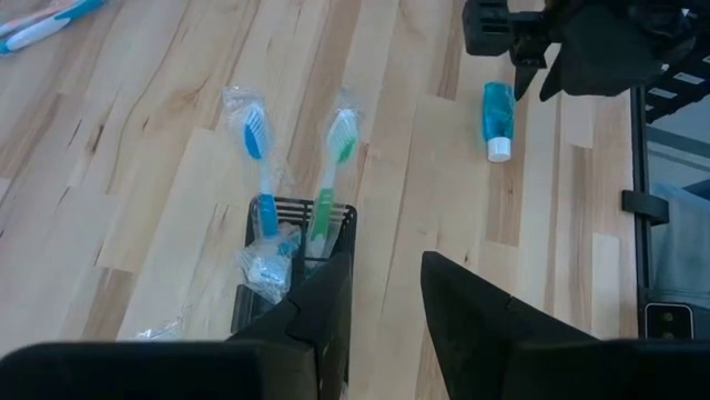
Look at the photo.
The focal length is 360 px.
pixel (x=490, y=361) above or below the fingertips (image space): Below.
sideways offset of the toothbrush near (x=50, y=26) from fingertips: Left: 0.315 meters.
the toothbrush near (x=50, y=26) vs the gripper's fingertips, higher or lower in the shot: Higher.
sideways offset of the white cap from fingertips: Right: 0.142 meters.
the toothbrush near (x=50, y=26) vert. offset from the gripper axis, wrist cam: Up: 0.100 meters.
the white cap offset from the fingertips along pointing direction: 0.289 meters.
